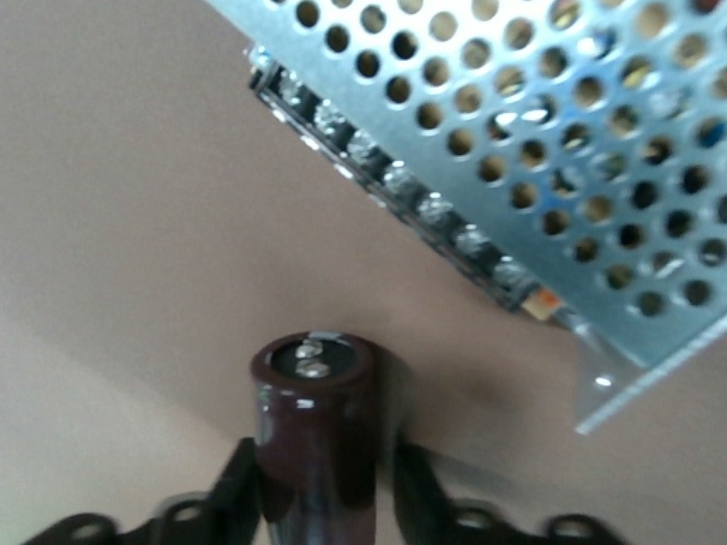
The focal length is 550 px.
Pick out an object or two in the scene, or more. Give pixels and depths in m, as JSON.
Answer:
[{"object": "dark brown capacitor", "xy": [315, 458], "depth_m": 0.128}]

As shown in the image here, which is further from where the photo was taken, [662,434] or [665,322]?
[662,434]

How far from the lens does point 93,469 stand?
206 millimetres

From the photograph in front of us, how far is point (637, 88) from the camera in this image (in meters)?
0.07

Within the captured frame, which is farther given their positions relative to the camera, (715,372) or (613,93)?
(715,372)

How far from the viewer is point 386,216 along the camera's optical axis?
131mm

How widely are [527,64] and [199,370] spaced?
13.3cm

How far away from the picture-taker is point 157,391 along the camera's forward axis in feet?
0.59

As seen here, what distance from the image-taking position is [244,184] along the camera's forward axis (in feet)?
0.47

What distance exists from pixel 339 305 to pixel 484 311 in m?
0.04

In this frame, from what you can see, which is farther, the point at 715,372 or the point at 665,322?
the point at 715,372

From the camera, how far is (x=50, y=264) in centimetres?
17.8

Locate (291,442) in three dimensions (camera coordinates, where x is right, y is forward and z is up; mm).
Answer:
(-17, 127, -40)

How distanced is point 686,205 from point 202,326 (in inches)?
5.14

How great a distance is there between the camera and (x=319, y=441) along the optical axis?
126 mm

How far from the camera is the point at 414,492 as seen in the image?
0.13 metres

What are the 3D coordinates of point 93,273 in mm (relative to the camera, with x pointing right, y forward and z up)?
(-85, 172, 0)

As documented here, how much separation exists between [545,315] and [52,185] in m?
0.15
